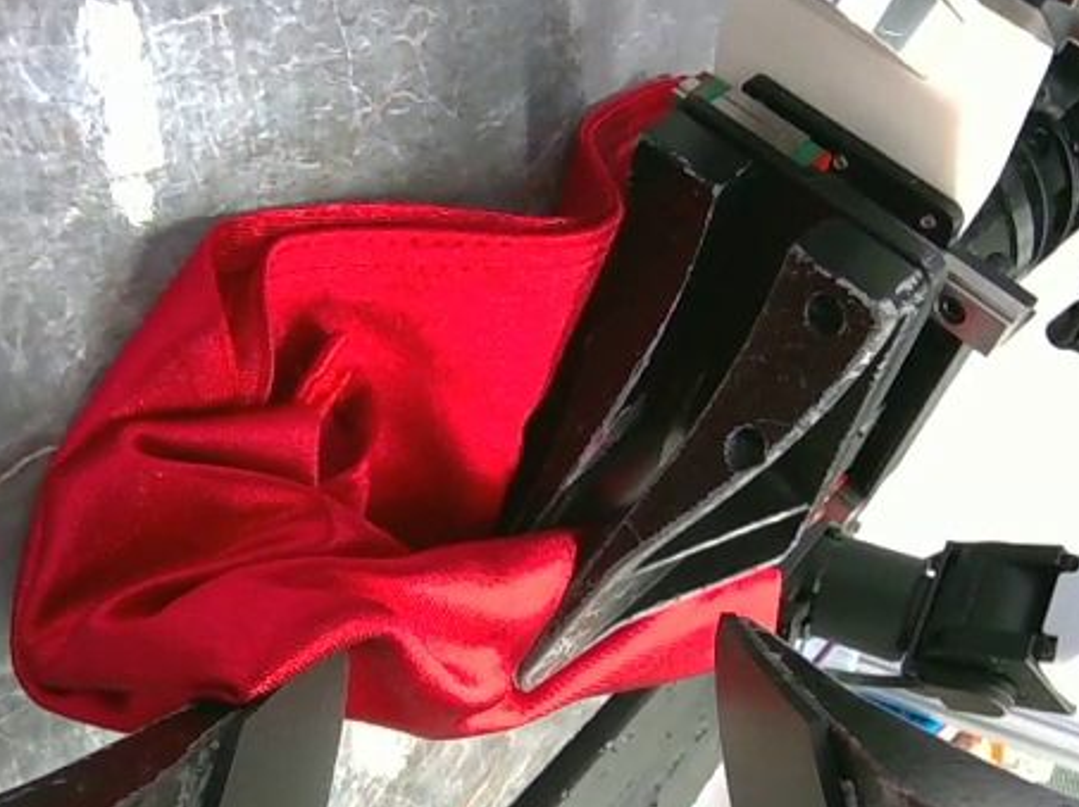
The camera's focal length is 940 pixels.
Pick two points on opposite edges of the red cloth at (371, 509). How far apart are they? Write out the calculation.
Physical size ≈ 9.7 cm
Endpoints: (307, 208), (419, 734)
Size in the image = √((419 - 307)² + (734 - 208)²) = 538 px
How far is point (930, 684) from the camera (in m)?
0.496
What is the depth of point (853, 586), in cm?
52.0
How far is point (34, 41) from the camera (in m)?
0.108
